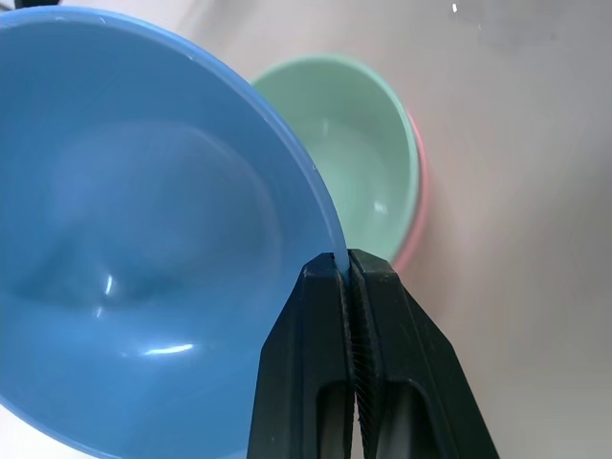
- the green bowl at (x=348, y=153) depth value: 22.8 cm
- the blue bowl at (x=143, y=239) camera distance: 14.1 cm
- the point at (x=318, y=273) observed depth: 7.7 cm
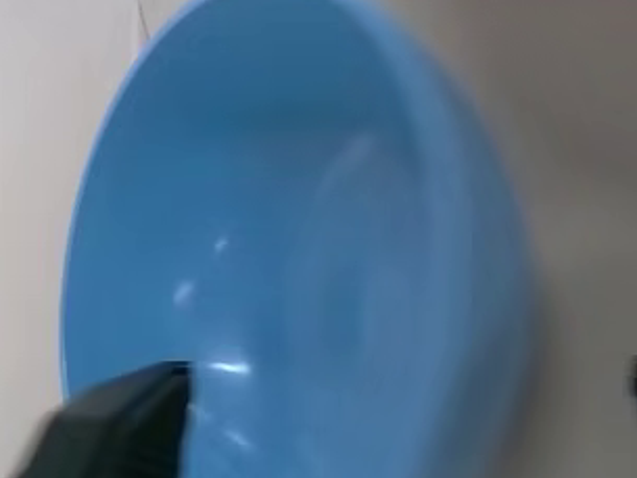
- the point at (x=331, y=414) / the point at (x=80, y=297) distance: 7.0 cm
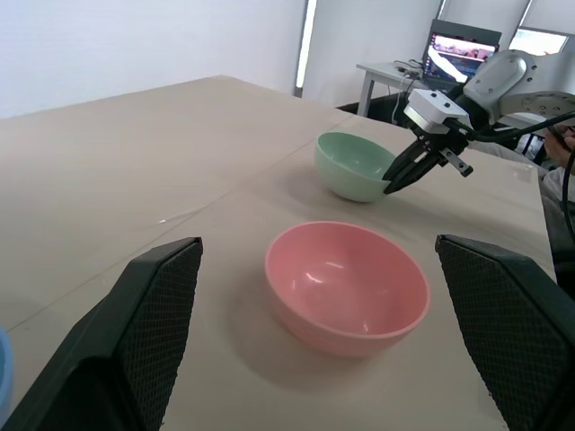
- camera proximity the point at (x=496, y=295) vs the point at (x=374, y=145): the point at (x=496, y=295)
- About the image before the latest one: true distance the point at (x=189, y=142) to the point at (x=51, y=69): 13.6 cm
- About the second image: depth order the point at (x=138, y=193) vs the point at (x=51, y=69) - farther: the point at (x=51, y=69)
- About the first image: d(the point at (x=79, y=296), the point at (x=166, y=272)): 3.9 cm
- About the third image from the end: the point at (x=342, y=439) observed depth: 6.3 cm
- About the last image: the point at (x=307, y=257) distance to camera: 34.2 cm
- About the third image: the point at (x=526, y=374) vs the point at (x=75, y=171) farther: the point at (x=75, y=171)
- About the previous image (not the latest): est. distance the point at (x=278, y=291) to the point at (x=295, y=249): 1.2 cm
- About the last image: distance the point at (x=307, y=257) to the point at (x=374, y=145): 24.8 cm
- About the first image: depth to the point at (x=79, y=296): 15.0 cm
